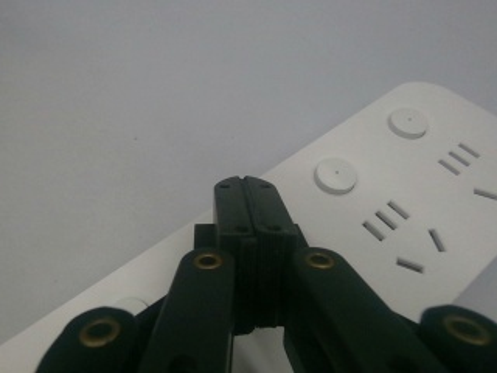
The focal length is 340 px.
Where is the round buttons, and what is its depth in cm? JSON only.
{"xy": [336, 176], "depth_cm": 11.7}
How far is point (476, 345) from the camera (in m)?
0.052
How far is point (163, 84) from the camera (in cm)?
19.6
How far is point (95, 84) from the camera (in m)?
0.198
